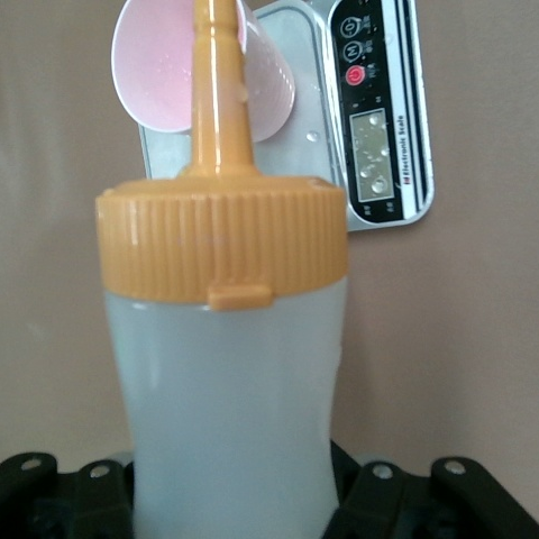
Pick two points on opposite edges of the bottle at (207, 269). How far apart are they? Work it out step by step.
Actual size: about 4.7 cm
Endpoints: (101, 269), (346, 269)
Size in pixels = 346 - 101 = 245 px
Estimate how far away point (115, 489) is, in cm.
10.0
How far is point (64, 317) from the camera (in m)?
0.433
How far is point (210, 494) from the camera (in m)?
0.084
